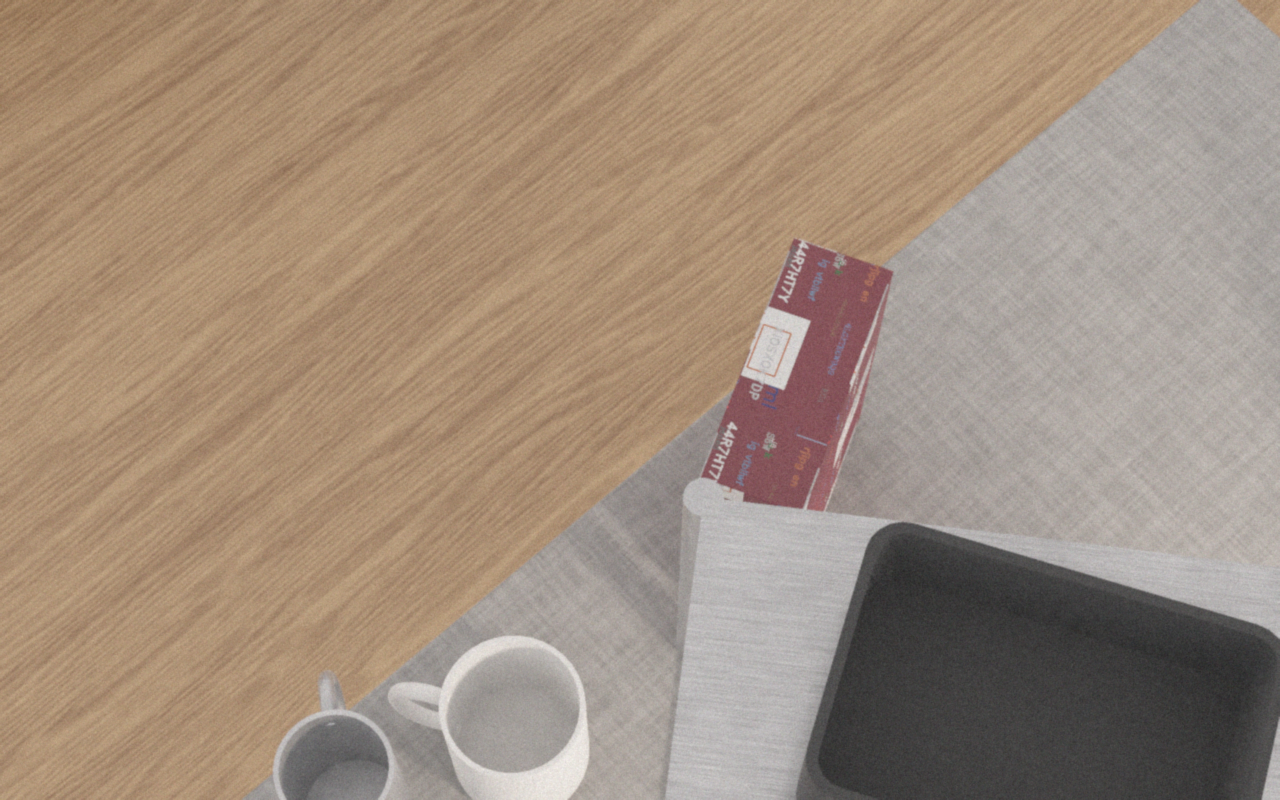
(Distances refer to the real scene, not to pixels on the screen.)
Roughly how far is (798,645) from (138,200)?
148.7 centimetres

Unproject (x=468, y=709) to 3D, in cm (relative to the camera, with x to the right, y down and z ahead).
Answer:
(-10.5, 19.0, 142.1)

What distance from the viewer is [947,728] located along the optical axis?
1.153m

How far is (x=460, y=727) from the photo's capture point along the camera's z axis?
1421 mm

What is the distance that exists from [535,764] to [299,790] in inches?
5.67

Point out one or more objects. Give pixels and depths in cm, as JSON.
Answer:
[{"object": "box", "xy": [801, 382], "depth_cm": 127.9}]

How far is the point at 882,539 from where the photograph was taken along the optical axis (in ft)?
3.660

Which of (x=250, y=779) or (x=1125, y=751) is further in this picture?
(x=250, y=779)

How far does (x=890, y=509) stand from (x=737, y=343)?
3.097 feet

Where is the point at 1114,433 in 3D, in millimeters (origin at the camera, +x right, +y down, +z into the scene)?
(308, 22, 1504)

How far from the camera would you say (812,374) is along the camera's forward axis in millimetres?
1281

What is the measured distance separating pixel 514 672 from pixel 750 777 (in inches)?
11.43

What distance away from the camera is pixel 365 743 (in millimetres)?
1373

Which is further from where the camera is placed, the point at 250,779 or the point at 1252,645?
the point at 250,779

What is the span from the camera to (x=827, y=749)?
3.768 ft

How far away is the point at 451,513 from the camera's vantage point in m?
2.345

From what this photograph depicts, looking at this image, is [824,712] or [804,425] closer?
[824,712]

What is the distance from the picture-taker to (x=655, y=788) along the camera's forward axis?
141.5 cm
